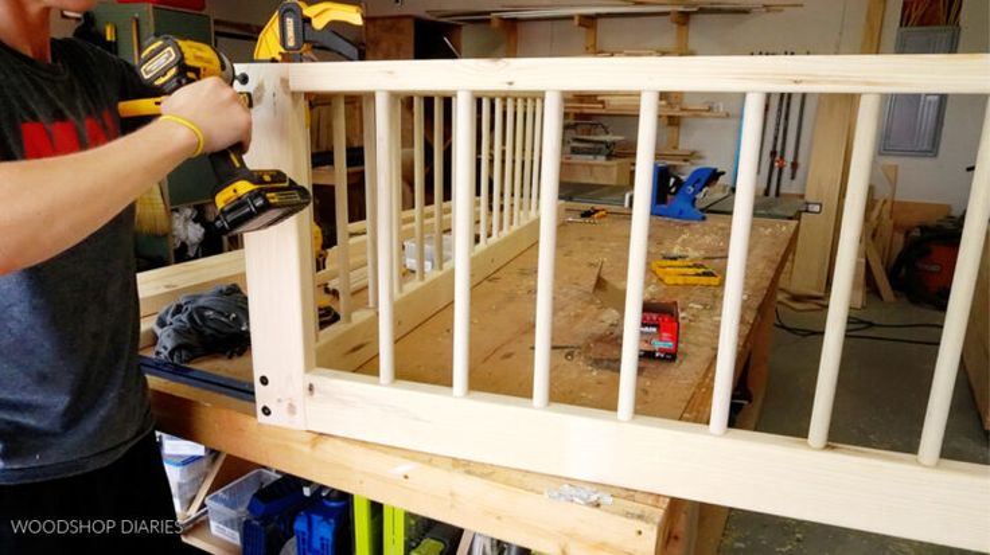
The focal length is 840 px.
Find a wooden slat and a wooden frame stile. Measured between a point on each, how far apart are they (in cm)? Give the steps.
Wooden slat: at (845, 269), depth ≈ 75.4 cm
Wooden frame stile: at (280, 257), depth ≈ 91.6 cm
Gap in the image plane ≈ 54.9 cm
Depth gap = 91.6 - 75.4 = 16.2 cm
Distance = √(gap in the image plane² + depth gap²) = √(54.9² + 16.2²) = 57.2 cm
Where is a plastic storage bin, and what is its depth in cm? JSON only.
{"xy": [236, 504], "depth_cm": 156.7}
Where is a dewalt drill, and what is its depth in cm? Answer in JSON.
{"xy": [229, 164], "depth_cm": 83.0}
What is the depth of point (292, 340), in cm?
94.0
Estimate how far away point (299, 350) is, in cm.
94.1
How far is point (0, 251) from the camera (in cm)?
69.3
